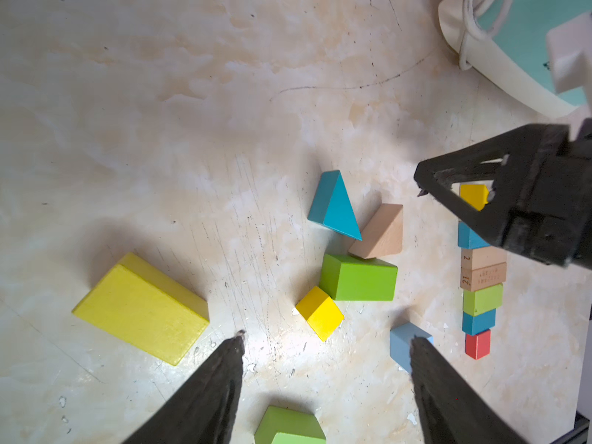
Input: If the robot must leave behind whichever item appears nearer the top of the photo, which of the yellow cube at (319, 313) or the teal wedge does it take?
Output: the yellow cube
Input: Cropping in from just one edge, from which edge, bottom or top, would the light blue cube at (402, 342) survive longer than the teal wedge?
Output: top
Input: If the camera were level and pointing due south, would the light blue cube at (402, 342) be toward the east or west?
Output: west
